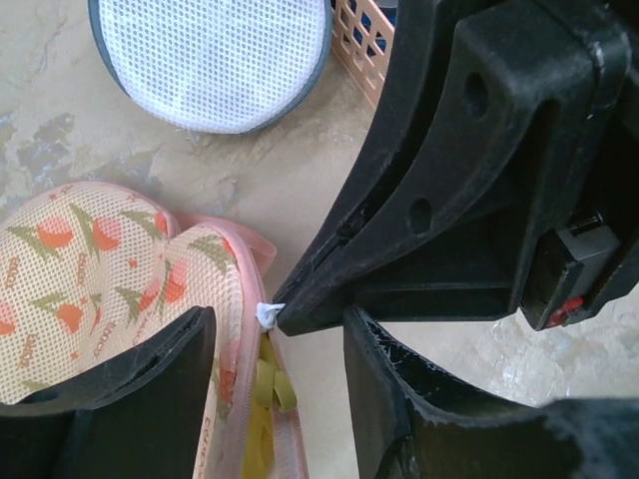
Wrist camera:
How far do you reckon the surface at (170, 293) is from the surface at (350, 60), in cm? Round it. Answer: 27 cm
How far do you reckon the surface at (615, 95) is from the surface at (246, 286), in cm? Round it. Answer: 12 cm
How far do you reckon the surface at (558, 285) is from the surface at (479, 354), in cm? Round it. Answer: 23 cm
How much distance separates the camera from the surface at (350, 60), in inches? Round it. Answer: 15 in
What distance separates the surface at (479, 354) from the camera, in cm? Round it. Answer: 32 cm
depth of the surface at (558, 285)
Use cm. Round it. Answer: 11 cm
